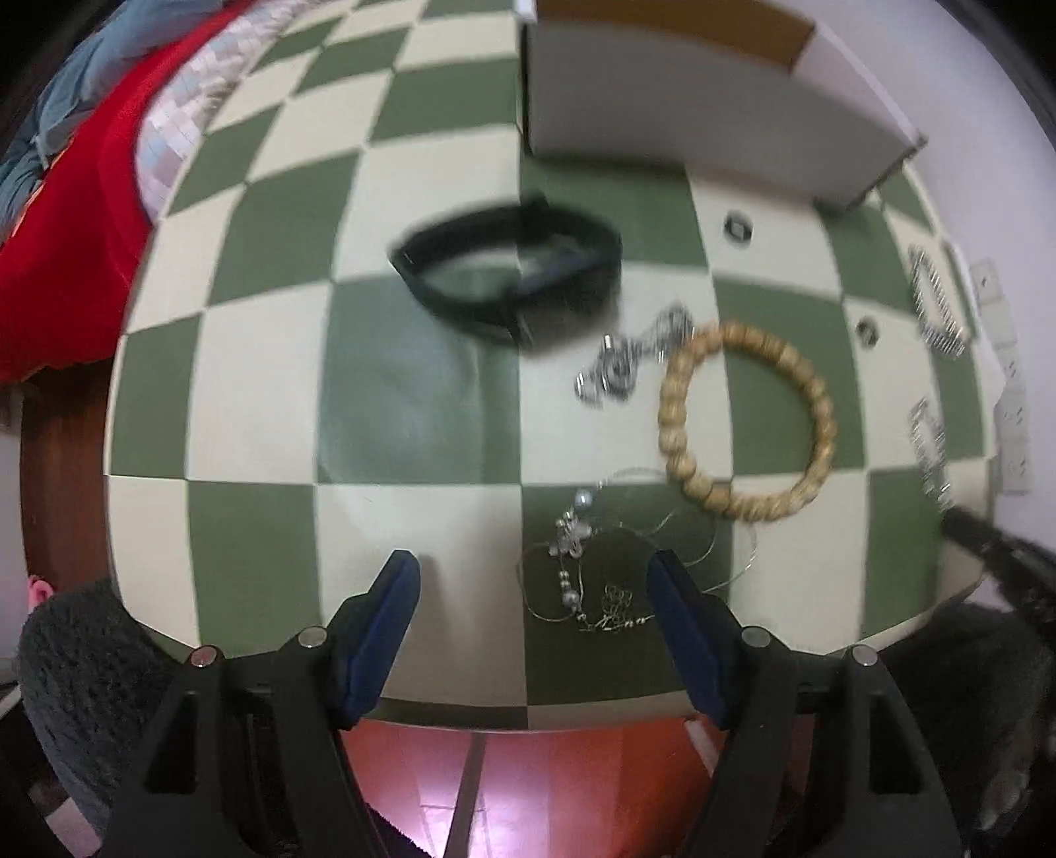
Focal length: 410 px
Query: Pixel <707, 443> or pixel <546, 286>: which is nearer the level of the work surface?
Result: Of pixel <707, 443> and pixel <546, 286>, pixel <707, 443> is lower.
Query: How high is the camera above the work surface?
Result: The lens's height over the work surface is 13.4 centimetres.
